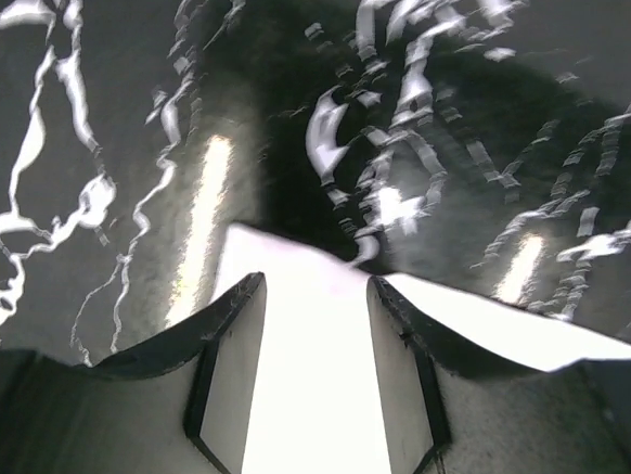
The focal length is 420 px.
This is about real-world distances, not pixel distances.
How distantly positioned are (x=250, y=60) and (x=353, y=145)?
0.045m

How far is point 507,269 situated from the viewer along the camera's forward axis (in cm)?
16.8

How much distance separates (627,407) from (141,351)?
0.074 m

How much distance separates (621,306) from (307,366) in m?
0.135

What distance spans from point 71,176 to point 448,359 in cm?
14.4

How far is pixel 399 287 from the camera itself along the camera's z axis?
0.556ft

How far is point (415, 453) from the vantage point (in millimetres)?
82

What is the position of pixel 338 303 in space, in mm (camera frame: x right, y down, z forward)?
(9, 27, 171)

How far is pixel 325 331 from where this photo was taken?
0.175m

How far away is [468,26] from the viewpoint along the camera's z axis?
137 mm

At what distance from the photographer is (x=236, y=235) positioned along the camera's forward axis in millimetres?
162

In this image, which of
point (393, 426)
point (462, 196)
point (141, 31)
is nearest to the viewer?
point (393, 426)

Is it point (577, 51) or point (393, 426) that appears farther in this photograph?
point (577, 51)

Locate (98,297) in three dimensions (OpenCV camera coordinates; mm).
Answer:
(-87, 24, 170)

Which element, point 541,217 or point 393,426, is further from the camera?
point 541,217

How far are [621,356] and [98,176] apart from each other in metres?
0.226

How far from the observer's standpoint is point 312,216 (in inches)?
6.27

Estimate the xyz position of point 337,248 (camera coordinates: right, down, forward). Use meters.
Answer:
(0.009, 0.005, 0.164)

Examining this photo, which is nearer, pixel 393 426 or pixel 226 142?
pixel 393 426

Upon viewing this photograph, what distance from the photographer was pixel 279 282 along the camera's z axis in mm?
167

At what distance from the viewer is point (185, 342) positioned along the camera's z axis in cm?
8.5

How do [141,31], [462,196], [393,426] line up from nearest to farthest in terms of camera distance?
[393,426] → [141,31] → [462,196]

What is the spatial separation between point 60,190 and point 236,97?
0.074m
